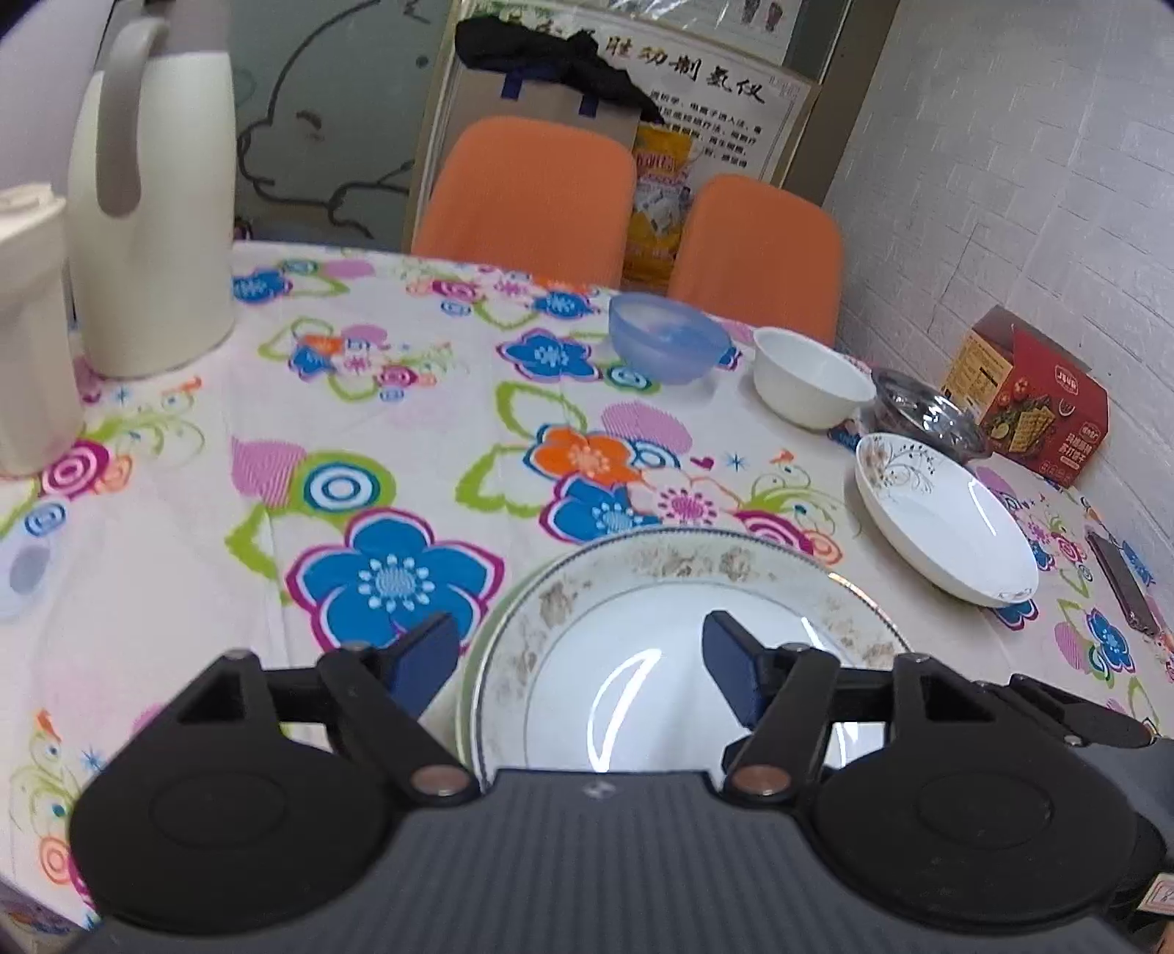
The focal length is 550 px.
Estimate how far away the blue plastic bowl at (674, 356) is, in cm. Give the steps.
True size ≈ 8.7 cm
Opposite edges: (609, 323), (719, 358)
Size in the image = sqrt((719 - 609)^2 + (358 - 323)^2) = 115 px
Distance = focal length * true size / size in the image = 550 * 8.7 / 115 = 41.6 cm
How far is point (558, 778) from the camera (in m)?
0.060
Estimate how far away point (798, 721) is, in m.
0.075
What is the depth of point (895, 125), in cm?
98.5
